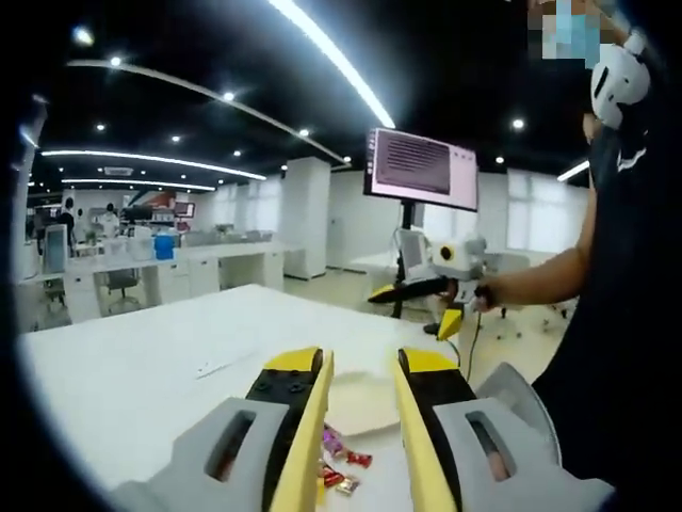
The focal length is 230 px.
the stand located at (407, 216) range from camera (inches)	43.8
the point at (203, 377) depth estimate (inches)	16.4
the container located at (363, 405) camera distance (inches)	16.6
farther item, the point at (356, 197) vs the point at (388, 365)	point at (356, 197)
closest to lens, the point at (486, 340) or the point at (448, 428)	point at (448, 428)
